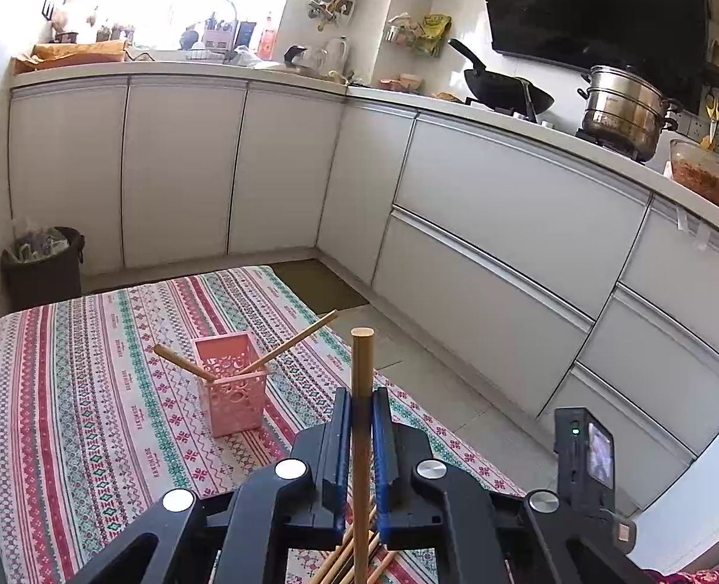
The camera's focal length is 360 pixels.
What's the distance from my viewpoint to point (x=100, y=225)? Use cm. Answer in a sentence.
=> Point (x=100, y=225) appears at a camera distance of 93.1 cm.
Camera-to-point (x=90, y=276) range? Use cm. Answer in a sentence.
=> Point (x=90, y=276) lies at roughly 97.9 cm from the camera.
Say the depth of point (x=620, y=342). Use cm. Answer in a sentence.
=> The estimated depth of point (x=620, y=342) from the camera is 65.2 cm.
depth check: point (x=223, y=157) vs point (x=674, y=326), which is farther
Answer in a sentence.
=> Of point (x=223, y=157) and point (x=674, y=326), the one sitting further away is point (x=223, y=157).
